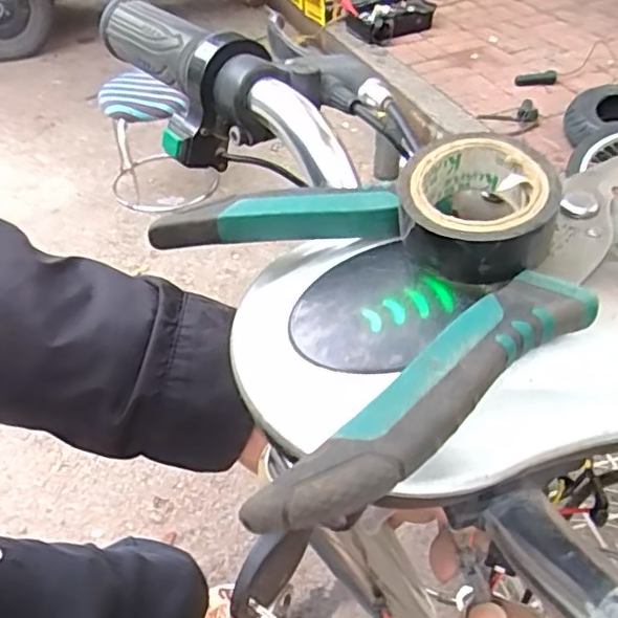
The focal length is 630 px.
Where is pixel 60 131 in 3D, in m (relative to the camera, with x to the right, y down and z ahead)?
(-0.924, -0.659, 2.358)

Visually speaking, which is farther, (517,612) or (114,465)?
(114,465)

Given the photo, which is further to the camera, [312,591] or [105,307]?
[312,591]

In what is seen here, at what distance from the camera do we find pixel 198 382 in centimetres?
28.6

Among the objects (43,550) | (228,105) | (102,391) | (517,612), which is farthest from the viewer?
(43,550)

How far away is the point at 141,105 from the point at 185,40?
156.9 centimetres

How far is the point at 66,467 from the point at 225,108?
3.854 feet

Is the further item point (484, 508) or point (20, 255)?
point (20, 255)

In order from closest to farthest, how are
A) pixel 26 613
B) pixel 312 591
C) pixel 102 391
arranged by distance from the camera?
1. pixel 102 391
2. pixel 26 613
3. pixel 312 591

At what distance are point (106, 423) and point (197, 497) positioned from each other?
103.2cm

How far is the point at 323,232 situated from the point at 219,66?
14.1 cm

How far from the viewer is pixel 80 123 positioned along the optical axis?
2.337m

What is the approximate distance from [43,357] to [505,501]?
0.197m

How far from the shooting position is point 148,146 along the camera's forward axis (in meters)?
2.280

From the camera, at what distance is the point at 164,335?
288mm

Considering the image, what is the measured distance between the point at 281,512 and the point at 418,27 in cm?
289.5

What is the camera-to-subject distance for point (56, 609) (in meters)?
0.483

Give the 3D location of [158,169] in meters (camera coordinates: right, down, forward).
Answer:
(-0.500, -0.465, 2.111)

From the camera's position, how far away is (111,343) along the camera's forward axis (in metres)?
0.281

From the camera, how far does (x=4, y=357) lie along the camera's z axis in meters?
0.274

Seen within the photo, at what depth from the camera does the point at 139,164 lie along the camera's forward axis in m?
2.106

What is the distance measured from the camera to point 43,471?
4.285 ft

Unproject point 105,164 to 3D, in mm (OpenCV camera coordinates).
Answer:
(-713, -504, 2223)
